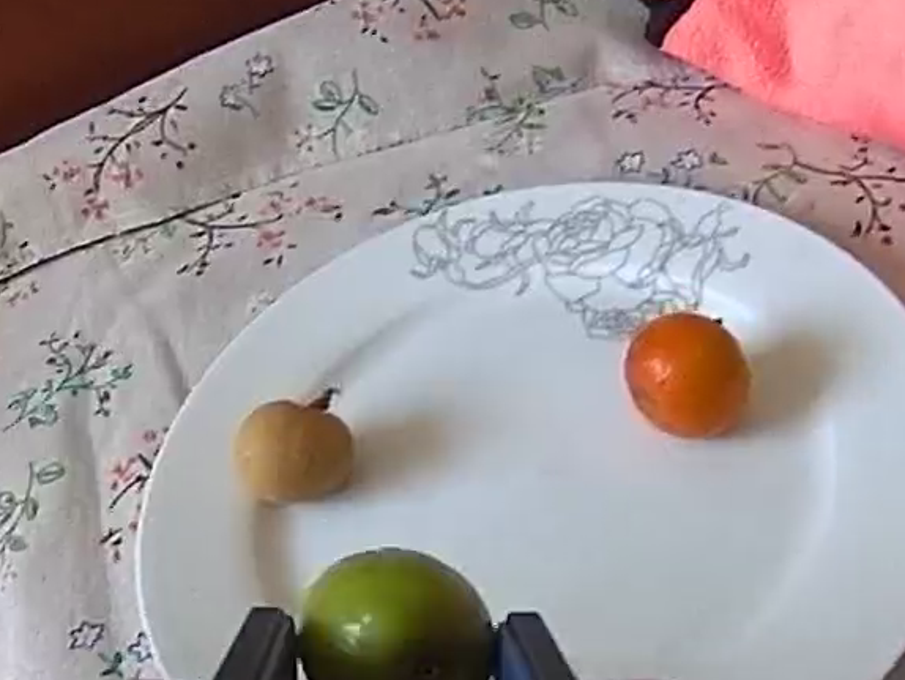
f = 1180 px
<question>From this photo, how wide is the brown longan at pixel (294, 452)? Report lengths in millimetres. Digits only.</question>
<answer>31</answer>
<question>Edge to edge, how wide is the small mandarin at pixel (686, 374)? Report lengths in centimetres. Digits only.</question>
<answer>3.0</answer>
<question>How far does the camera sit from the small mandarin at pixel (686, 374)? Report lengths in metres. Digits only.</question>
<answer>0.268</answer>
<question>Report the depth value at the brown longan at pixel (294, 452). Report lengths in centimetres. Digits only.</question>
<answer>29.5</answer>
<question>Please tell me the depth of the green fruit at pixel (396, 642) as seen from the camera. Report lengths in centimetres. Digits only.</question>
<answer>13.3</answer>
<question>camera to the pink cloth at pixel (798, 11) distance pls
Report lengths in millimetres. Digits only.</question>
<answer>370</answer>
